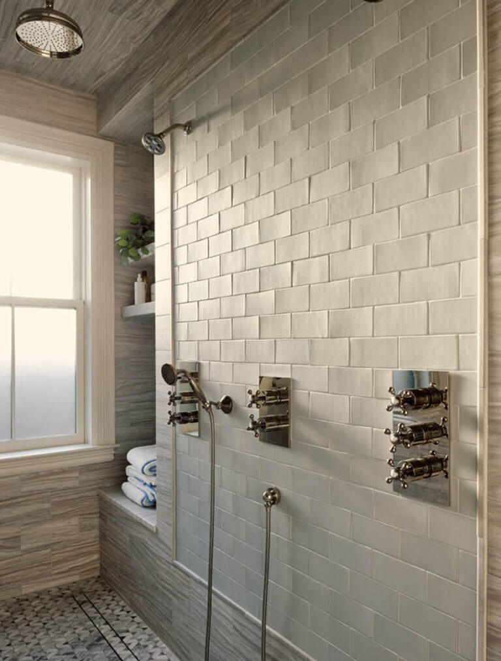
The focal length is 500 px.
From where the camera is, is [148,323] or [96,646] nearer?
[96,646]

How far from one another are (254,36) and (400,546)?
1537 mm

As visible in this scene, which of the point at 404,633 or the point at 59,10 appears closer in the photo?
the point at 404,633

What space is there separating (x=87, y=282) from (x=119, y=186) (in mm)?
563

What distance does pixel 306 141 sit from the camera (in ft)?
4.65

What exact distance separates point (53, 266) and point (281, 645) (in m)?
2.10

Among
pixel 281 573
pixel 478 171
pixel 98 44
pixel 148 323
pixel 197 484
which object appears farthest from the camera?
pixel 148 323

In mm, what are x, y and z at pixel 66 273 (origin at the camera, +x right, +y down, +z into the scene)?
(-1003, -312, 2738)

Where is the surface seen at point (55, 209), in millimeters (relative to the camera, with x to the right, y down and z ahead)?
(-1049, -654, 2713)

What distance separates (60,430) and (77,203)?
1234 mm

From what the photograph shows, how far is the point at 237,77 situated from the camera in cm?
168

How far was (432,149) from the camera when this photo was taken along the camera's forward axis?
1094 millimetres

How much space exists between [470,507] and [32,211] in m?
2.48

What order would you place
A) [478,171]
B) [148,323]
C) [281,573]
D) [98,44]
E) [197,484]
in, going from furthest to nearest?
[148,323] > [98,44] > [197,484] > [281,573] > [478,171]

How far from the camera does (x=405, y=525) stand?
3.75ft

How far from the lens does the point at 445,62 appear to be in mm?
1065

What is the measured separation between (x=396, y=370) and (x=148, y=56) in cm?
181

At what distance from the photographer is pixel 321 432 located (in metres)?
1.37

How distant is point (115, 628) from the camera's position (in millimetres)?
2170

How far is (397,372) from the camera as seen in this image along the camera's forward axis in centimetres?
114

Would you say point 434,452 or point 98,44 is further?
point 98,44

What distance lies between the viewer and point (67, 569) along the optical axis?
8.50 feet

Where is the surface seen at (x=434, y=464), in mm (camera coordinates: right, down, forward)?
(380, 277, 1043)
